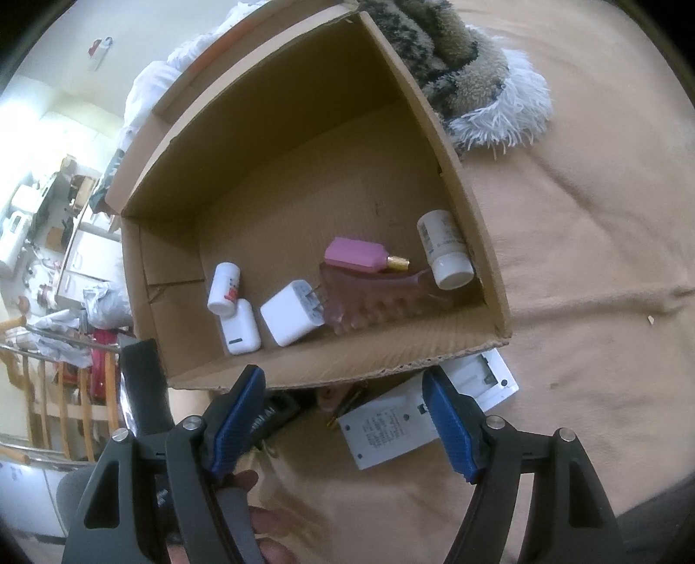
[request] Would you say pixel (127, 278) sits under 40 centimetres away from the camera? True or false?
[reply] true
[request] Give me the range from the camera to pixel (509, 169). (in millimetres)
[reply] Looks like 166 millimetres.
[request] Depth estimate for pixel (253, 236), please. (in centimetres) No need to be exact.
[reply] Around 25 centimetres.
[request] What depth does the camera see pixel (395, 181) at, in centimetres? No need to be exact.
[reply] I'd say 19 centimetres.
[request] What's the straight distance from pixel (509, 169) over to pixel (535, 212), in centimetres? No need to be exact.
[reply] About 4 centimetres apart.
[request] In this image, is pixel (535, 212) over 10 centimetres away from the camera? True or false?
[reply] true
